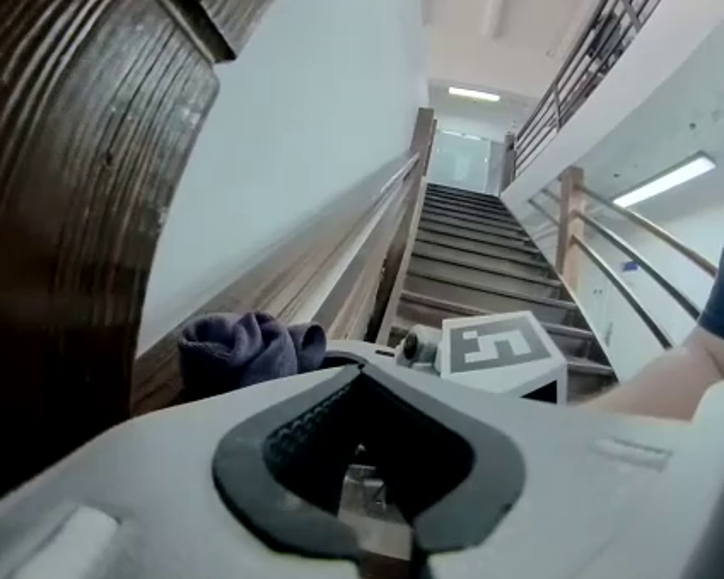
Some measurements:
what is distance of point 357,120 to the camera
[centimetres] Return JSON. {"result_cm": 56}
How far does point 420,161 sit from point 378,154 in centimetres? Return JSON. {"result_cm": 128}
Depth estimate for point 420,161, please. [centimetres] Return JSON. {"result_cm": 194}
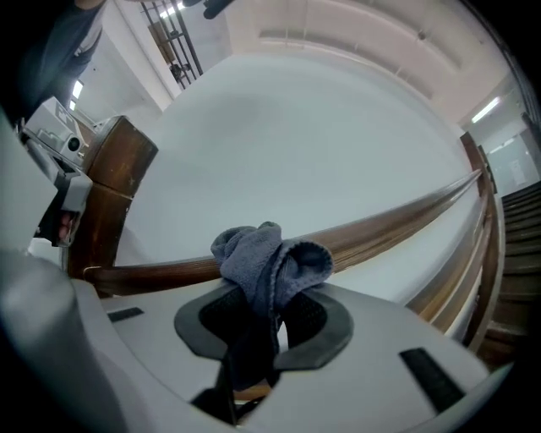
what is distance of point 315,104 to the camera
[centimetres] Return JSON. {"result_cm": 29}
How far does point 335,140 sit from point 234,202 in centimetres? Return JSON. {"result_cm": 27}
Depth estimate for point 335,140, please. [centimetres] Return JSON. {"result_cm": 26}
